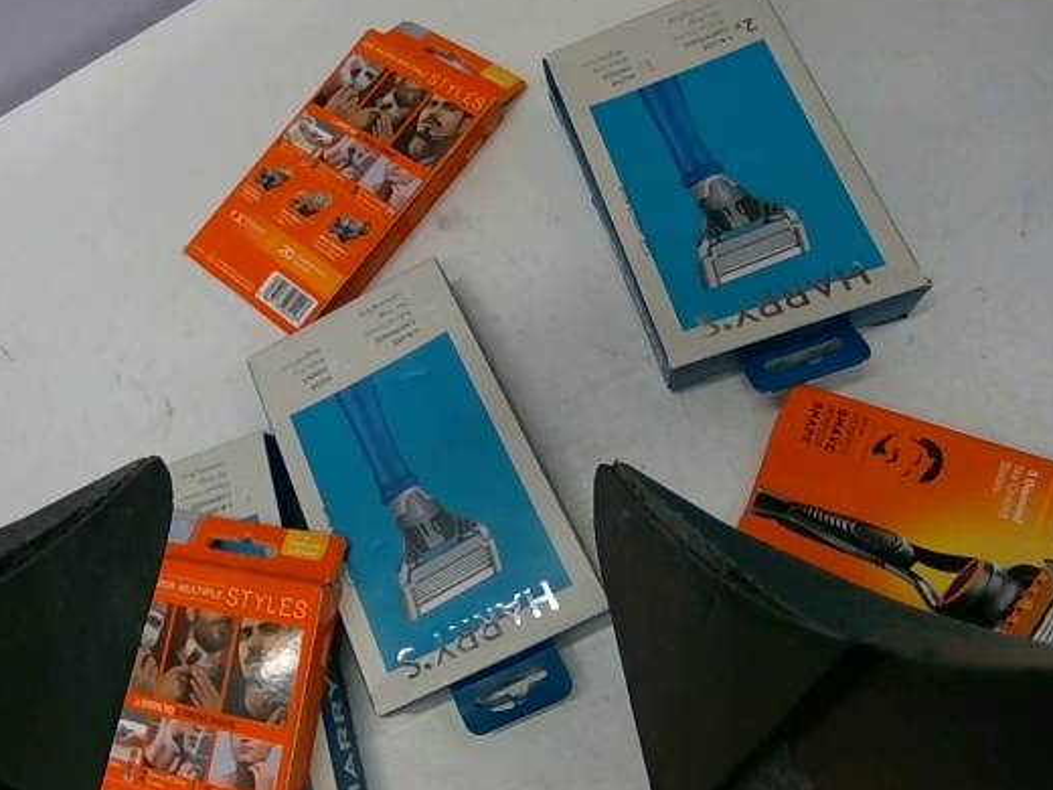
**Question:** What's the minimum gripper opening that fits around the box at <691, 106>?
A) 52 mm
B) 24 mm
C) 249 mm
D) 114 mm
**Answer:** D)

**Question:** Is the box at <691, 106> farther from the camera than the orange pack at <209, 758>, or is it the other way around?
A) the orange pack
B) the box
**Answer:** B)

